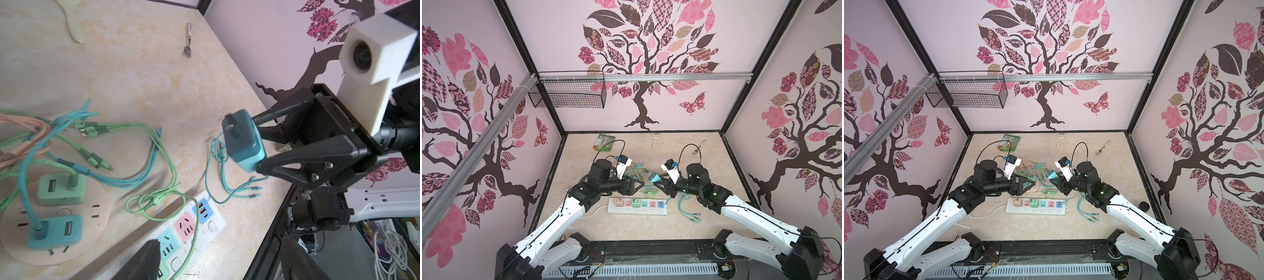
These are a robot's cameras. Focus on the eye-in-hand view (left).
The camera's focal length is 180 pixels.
| fingertips to the round wooden socket disc at (55, 253) | 8.8 in |
| gripper tip distance to the white power strip at (210, 225) | 9.6 in |
